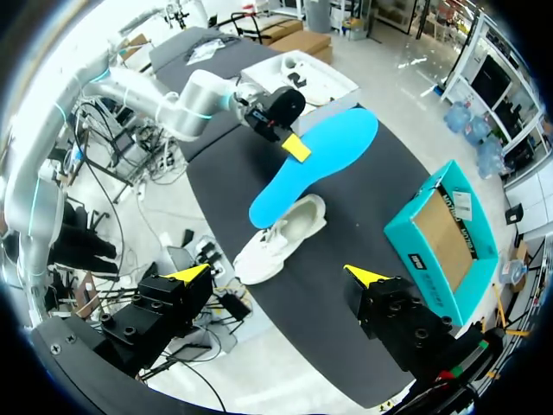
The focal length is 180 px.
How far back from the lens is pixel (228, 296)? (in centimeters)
105
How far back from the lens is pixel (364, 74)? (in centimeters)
168
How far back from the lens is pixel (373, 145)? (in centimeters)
54
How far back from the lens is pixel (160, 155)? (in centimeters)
158
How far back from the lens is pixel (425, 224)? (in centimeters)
44
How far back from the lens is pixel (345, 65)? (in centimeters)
176
